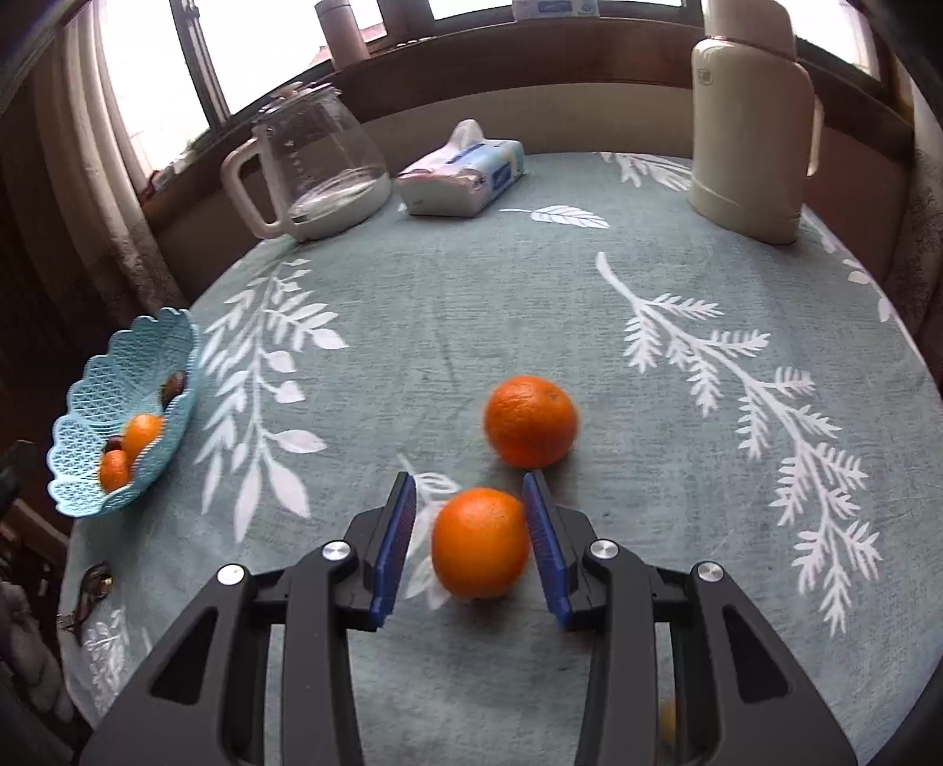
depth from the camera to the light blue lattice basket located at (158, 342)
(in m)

0.262 m.

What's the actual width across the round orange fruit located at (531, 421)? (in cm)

3.6 cm.

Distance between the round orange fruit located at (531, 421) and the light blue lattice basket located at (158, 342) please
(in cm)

36.1 cm.

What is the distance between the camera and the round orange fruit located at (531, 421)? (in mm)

135 mm.

